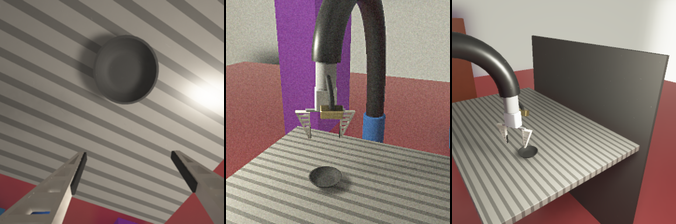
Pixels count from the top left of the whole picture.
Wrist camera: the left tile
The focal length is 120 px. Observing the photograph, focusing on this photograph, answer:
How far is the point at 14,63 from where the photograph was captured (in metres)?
0.173

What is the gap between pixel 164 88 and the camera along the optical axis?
17.9 centimetres

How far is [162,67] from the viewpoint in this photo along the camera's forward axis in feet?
0.556

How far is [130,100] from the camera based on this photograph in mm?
170

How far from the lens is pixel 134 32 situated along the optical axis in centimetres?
15.7

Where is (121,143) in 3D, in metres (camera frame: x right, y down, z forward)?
(0.017, 0.055, 0.210)

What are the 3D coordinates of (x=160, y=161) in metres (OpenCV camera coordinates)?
(0.091, 0.092, 0.220)

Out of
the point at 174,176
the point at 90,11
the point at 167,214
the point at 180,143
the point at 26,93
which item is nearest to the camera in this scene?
the point at 90,11

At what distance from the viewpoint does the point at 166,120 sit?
0.195 metres

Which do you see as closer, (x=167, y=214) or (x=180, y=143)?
(x=180, y=143)

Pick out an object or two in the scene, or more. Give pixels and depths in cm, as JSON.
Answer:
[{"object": "bowl", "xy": [125, 69], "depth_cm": 16.8}]

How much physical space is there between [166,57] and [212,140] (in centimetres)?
16.9

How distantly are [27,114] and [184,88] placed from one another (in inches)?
9.68

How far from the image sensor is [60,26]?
0.158 metres

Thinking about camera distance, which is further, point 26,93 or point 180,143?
point 180,143

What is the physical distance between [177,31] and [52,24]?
16.3cm

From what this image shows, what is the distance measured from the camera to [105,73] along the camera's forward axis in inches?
6.64

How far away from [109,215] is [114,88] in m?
1.799
